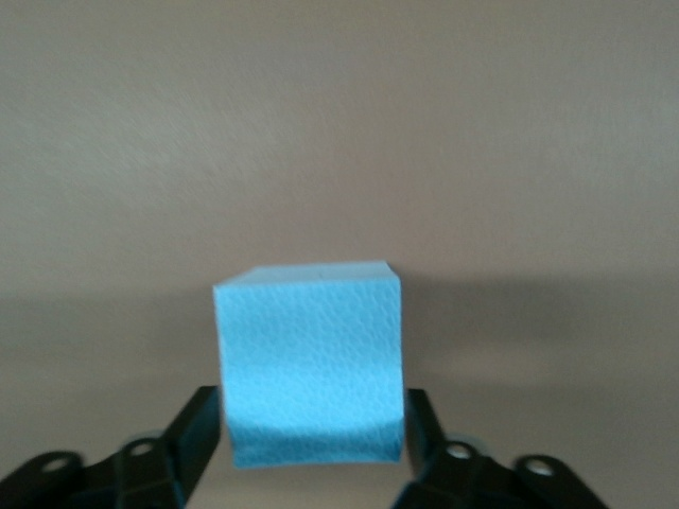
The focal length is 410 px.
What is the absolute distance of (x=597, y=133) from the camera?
0.587 feet

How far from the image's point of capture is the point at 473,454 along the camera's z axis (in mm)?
109

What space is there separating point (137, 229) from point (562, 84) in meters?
0.200

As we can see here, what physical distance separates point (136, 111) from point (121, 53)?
0.026 meters

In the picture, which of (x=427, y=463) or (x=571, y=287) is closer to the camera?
(x=427, y=463)

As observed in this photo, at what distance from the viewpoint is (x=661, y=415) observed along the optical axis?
0.188 m

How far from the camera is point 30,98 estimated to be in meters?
0.183

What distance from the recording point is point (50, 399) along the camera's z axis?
0.195m

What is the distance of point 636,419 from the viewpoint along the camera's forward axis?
7.43 inches

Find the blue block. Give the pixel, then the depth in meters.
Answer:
(310, 361), 0.125 meters

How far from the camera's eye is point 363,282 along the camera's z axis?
0.396 feet

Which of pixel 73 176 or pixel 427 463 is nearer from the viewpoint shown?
pixel 427 463

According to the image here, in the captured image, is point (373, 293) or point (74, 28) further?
point (74, 28)

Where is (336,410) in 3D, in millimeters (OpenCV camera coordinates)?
(-2, 48, 128)

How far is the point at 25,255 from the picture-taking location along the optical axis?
0.620 feet

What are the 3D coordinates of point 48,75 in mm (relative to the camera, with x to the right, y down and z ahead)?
(-132, -81, 182)

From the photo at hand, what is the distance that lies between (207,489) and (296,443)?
0.329 ft

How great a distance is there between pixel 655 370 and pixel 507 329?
0.071 m
